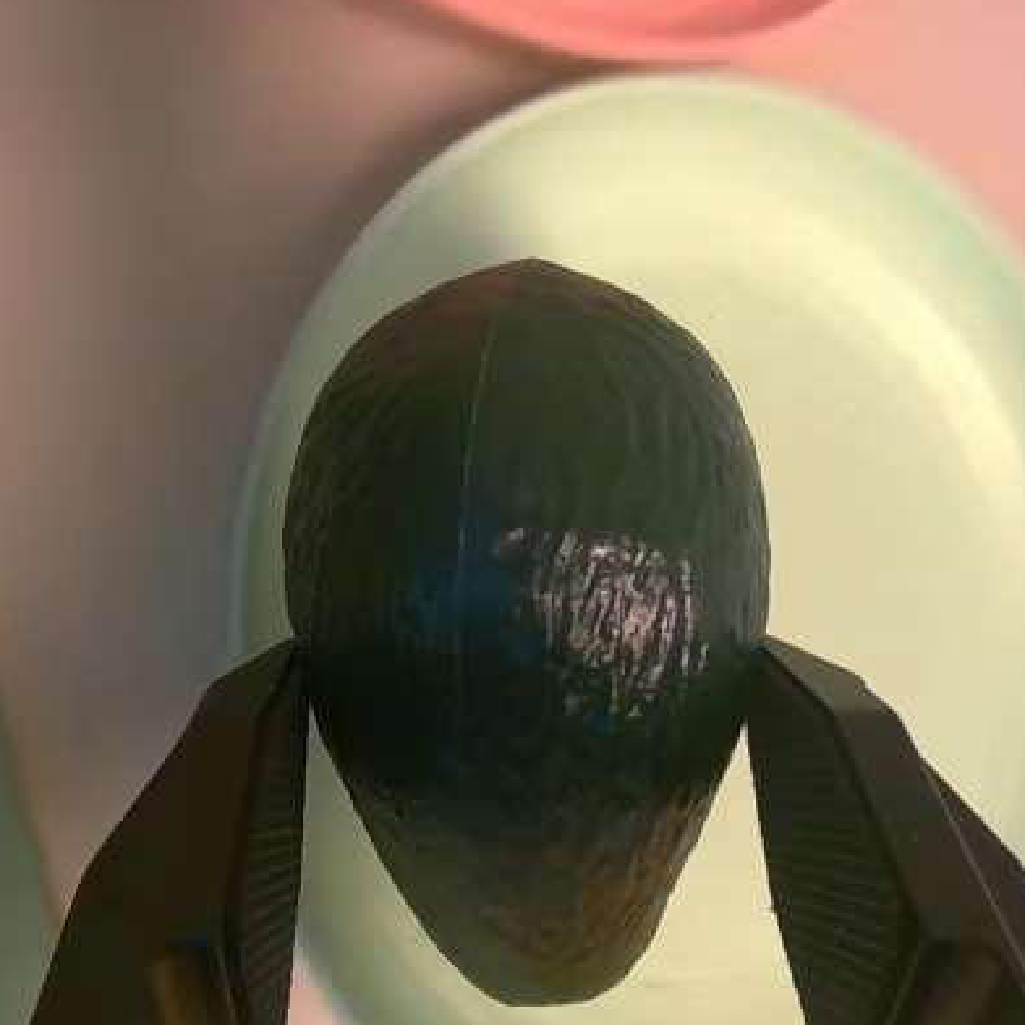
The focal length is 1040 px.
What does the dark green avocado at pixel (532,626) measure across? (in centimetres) 5.1 cm.
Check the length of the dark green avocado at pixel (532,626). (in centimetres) 8.4 cm.
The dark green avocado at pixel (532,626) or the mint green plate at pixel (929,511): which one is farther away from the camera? The mint green plate.
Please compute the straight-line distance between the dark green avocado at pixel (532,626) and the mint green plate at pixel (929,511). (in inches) 5.9 in.
